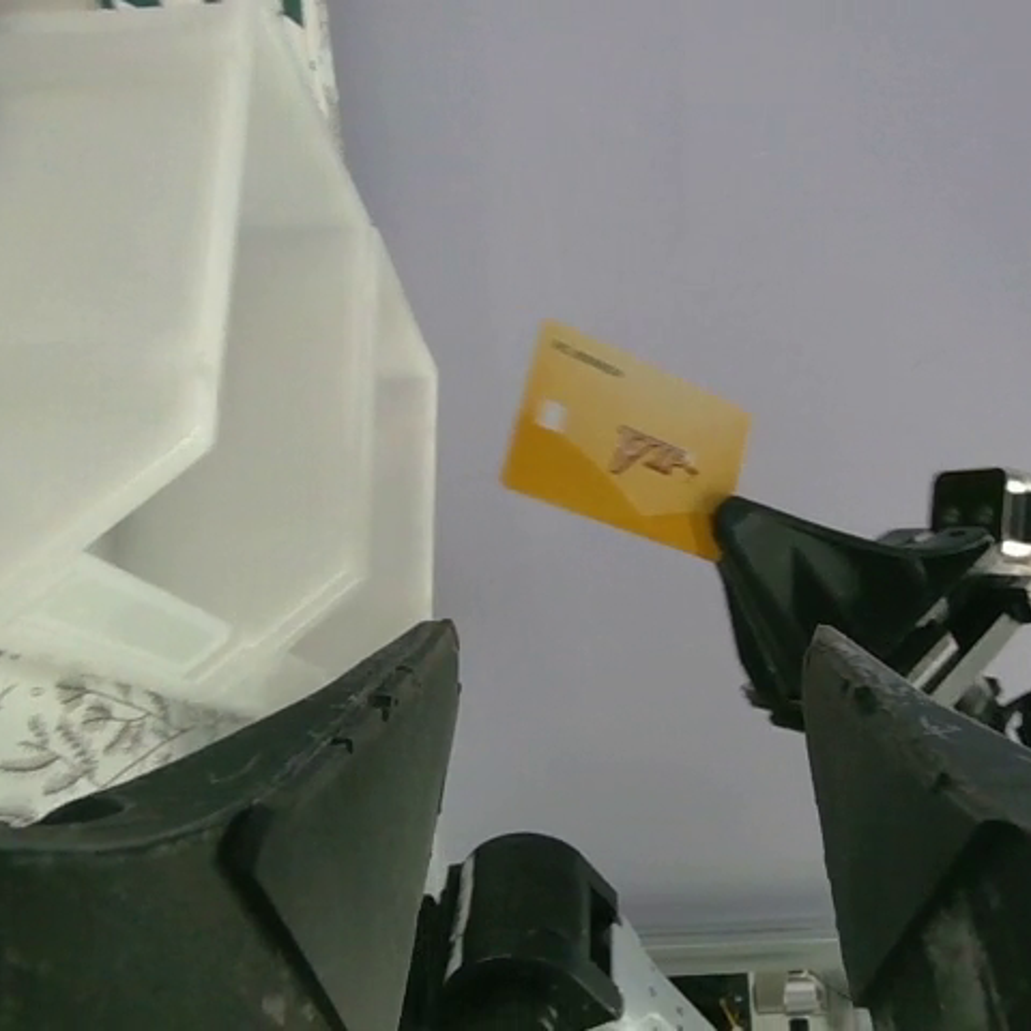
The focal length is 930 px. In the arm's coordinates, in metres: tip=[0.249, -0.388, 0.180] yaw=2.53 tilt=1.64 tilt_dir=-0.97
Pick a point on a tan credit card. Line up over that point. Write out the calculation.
Tan credit card: pixel (628, 441)
Where the gripper would land: left of the picture
Offset right in the picture: about -0.094 m (measured in the arm's xy plane; from this camera angle, the point appears right of the landing spot)
Offset up in the picture: about 0.128 m
Picture right, in the arm's axes = (cos(yaw), sin(yaw)) = (cos(2.53), sin(2.53)) = (-0.819, 0.574)
Picture up, in the arm's axes = (-sin(yaw), cos(yaw)) = (-0.574, -0.819)
Move = offset right * picture right + offset up * picture up = -0.094 * (-0.819, 0.574) + 0.128 * (-0.574, -0.819) = (0.004, -0.159) m
Goal = tip + move = (0.249, -0.388) + (0.004, -0.159) = (0.253, -0.547) m
Distance to move = sqrt(0.004^2 + (-0.159)^2) = 0.159 m
Lined up before the move (within 0.02 m)? 0.159 >= 0.02, so no
